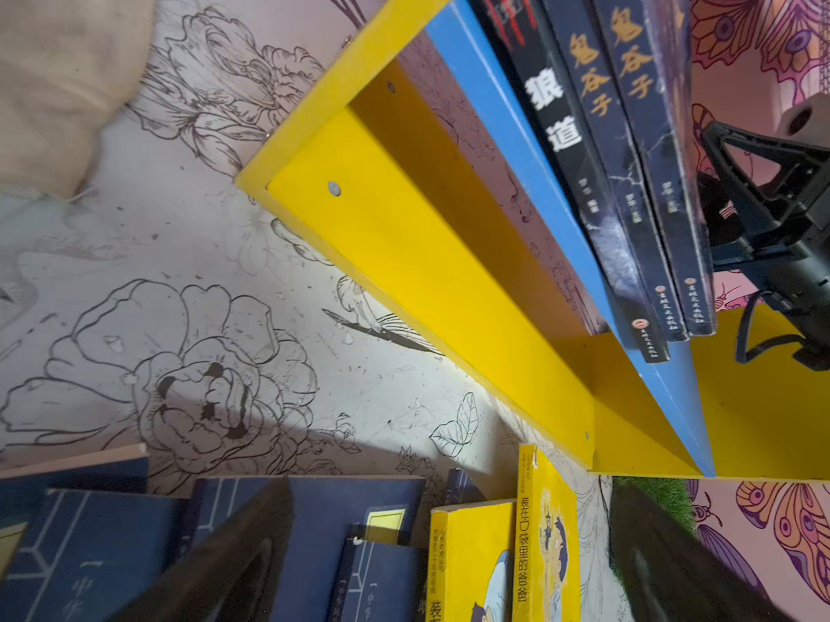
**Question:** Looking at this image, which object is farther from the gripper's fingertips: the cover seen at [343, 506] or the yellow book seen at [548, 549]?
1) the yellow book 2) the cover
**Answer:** 1)

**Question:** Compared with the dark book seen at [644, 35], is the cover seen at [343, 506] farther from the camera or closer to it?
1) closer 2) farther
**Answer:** 2)

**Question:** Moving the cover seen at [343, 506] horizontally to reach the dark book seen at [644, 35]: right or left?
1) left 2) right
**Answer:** 2)

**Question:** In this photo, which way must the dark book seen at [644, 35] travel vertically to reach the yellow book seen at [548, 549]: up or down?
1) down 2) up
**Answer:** 1)

